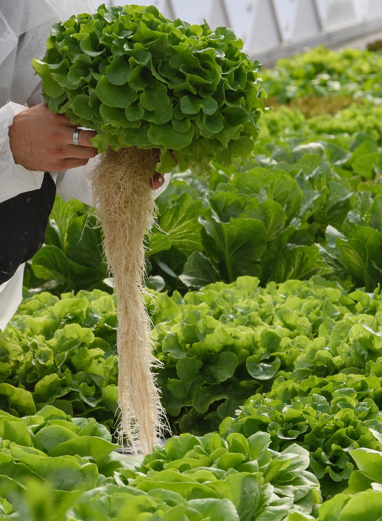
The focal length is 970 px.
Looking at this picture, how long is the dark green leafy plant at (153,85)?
approximately 0.26 m

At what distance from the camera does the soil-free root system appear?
approximately 1.28 m

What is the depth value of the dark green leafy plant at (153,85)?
approximately 1.14 m

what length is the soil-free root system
approximately 0.40 m

